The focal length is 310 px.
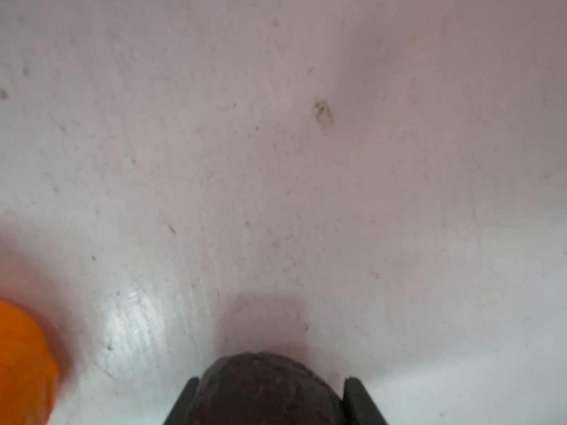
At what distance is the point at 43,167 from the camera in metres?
0.086

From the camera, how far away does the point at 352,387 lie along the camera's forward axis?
0.087 meters

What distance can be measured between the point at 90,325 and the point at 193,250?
1.64 inches

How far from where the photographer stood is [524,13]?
0.099 m

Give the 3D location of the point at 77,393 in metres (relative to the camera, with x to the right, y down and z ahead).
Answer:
(-0.072, 0.060, 0.104)

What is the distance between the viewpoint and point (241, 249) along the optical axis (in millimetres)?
101

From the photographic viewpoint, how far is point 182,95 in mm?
89

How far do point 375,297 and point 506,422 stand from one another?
0.082m

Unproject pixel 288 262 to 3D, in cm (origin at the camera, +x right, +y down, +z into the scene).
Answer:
(0.1, 1.6, 10.5)

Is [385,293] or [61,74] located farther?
[385,293]

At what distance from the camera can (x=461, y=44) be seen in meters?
0.098

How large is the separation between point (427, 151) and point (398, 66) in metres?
0.027

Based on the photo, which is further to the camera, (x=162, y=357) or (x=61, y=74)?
(x=162, y=357)

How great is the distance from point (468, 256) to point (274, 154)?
0.079 meters

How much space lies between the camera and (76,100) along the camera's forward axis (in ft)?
0.278

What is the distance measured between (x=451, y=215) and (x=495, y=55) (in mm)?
49

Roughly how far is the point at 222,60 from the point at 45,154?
0.056m

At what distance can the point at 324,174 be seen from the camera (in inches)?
3.94

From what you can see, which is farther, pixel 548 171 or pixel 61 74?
pixel 548 171

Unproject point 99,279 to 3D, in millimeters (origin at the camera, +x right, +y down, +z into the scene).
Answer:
(-59, 20, 96)

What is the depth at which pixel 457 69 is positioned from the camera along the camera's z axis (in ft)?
0.327
